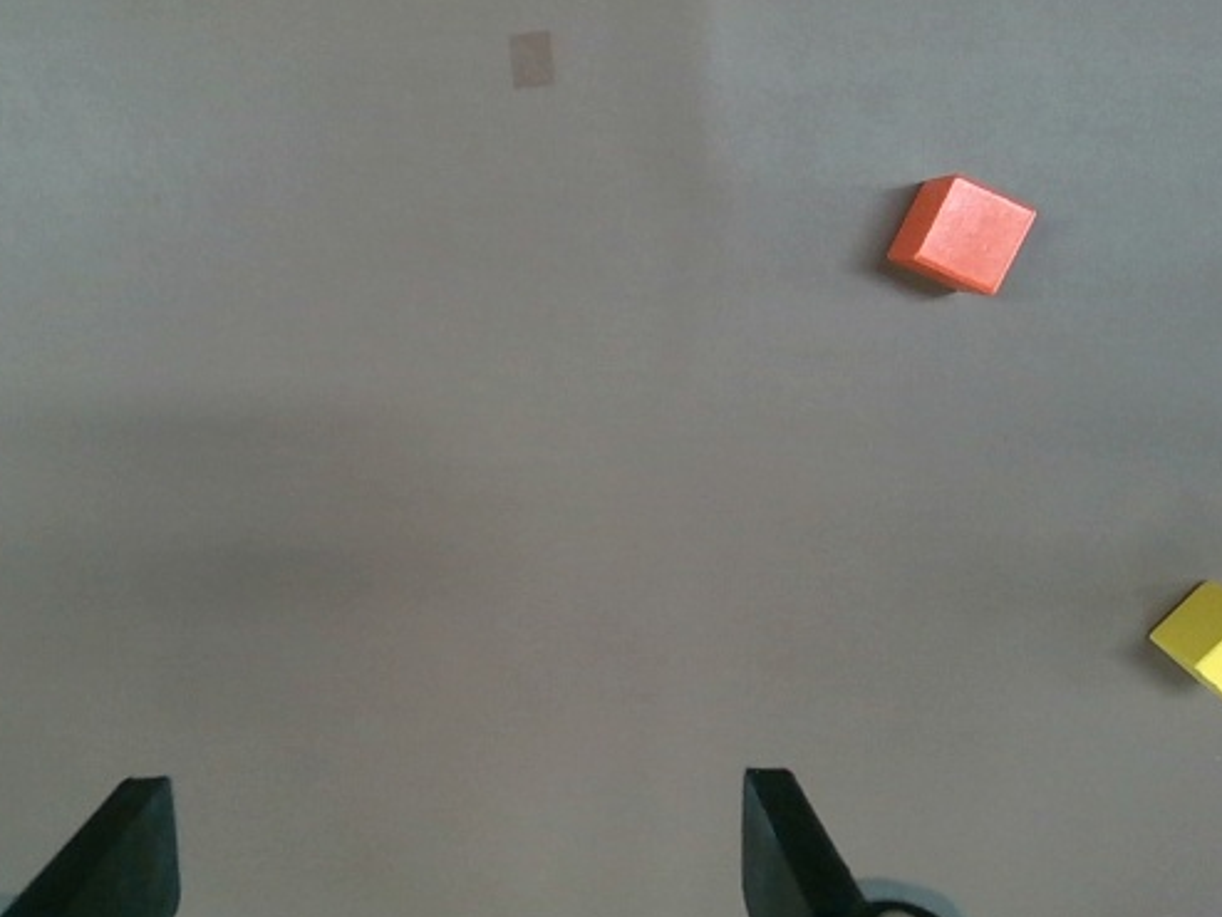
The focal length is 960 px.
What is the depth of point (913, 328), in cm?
56.5
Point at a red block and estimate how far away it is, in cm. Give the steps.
Pixel: (960, 236)
Edges: (910, 210), (1012, 257)
Size in pixels = √((1012 − 910)² + (257 − 210)²) = 112 px
Real size ≈ 5.8 cm
Distance = focal length × real size ÷ size in pixels = 960 × 5.8 ÷ 112 = 49.7 cm
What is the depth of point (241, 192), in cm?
56.5
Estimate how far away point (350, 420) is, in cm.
58.8
